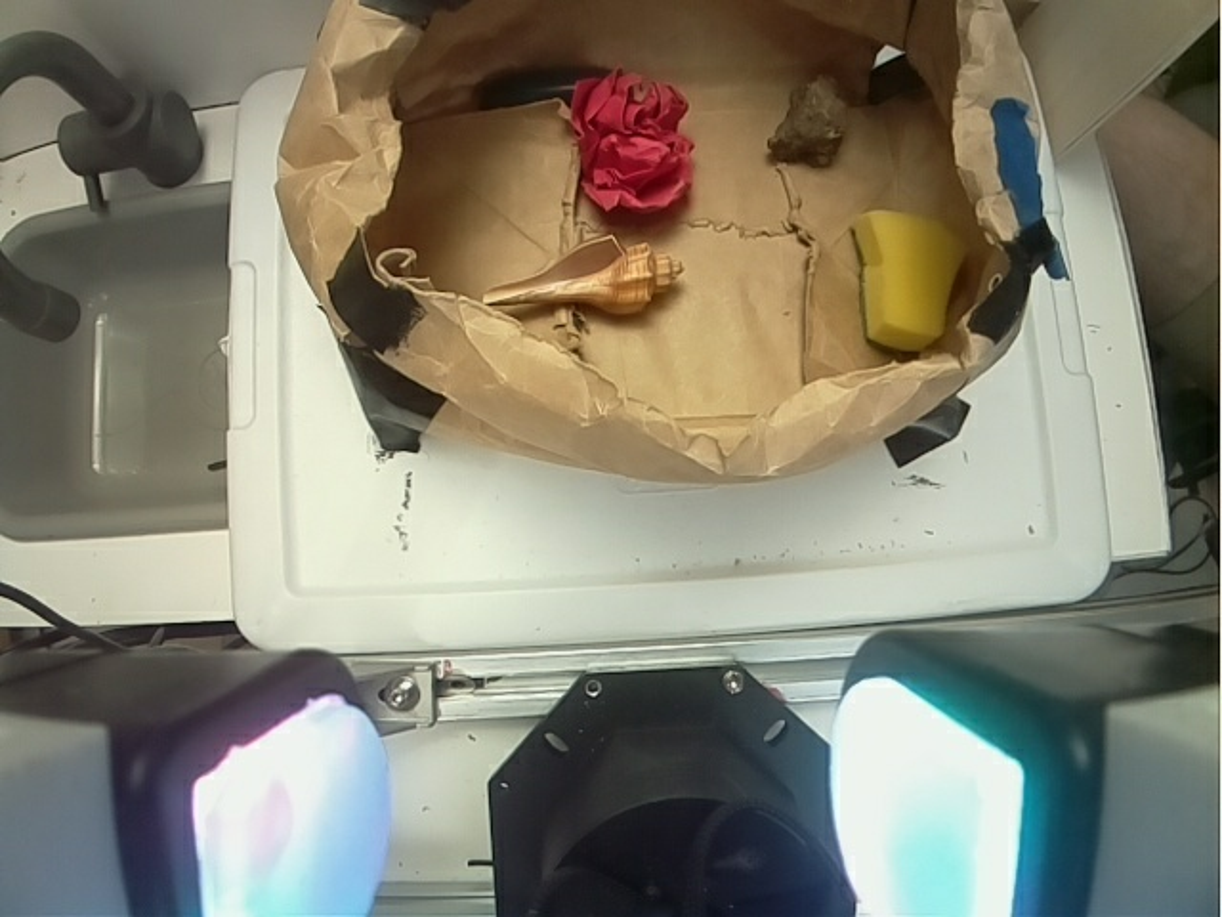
The white lid sits 27.8 centimeters from the camera.
Comparing the rock with the grey sink, the nearer to the camera is the rock.
The real-world width of the rock is close to 2.7 centimeters.
